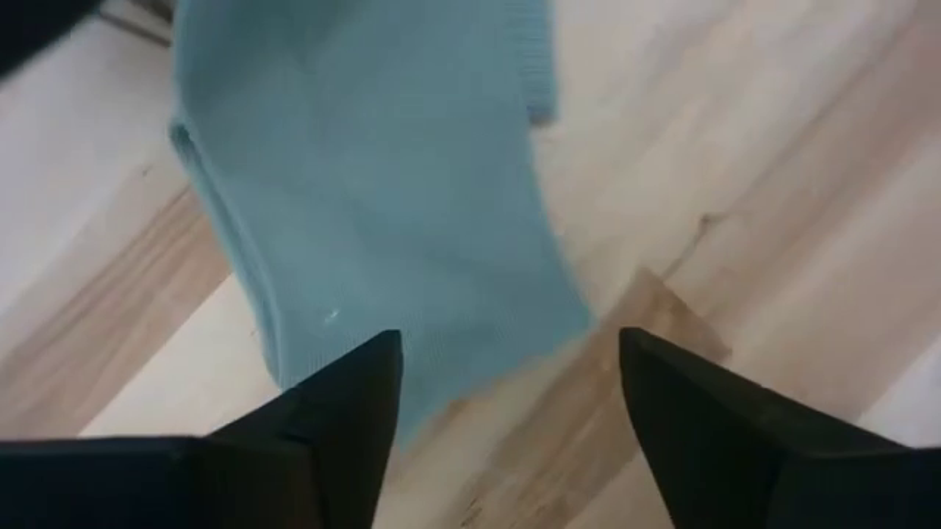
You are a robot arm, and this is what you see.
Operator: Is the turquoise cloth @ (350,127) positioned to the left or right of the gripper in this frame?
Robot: Left for the turquoise cloth.
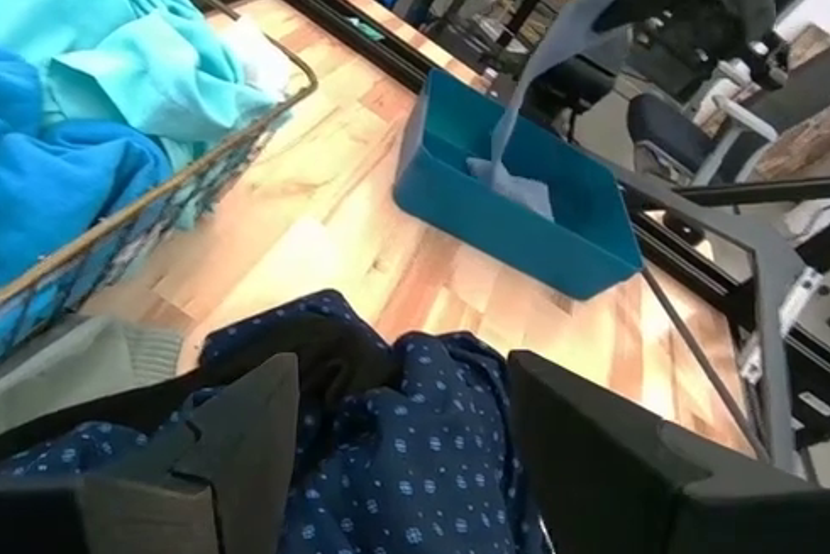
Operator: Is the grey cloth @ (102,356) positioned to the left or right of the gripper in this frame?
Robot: Left for the grey cloth @ (102,356).
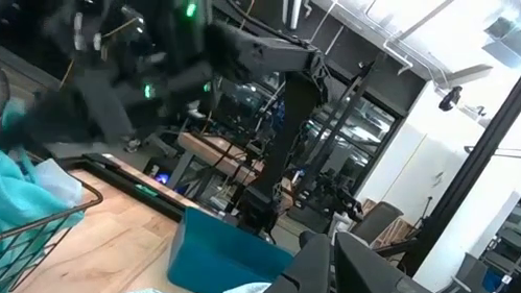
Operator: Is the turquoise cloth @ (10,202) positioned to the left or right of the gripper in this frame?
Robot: Left for the turquoise cloth @ (10,202).
